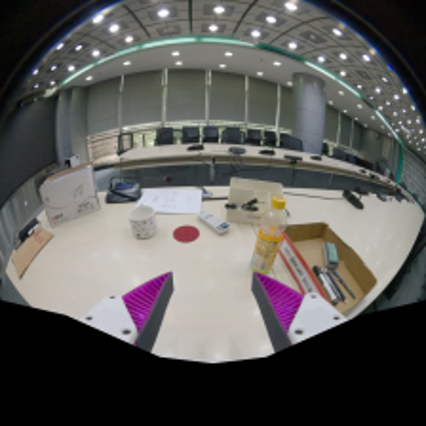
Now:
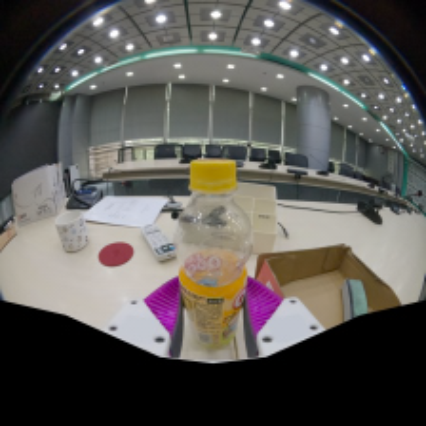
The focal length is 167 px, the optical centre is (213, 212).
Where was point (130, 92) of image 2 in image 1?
[126, 80]
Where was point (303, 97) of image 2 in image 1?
[299, 83]
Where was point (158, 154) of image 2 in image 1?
[160, 140]
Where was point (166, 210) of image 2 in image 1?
[204, 198]
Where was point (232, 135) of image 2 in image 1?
[229, 117]
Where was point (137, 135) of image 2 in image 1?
[135, 121]
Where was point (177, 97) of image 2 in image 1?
[174, 82]
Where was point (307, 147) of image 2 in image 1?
[301, 130]
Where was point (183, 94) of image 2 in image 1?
[179, 79]
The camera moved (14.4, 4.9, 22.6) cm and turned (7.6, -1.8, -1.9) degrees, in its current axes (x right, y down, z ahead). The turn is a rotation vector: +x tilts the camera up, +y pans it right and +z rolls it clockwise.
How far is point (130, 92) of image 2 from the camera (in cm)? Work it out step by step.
Match in image 1: (126, 80)
Lens distortion: too large to triangulate
Estimated depth ≈ 365.0 cm
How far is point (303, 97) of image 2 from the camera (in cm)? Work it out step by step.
Match in image 1: (299, 83)
Lens distortion: too large to triangulate
Estimated depth ≈ 312.1 cm
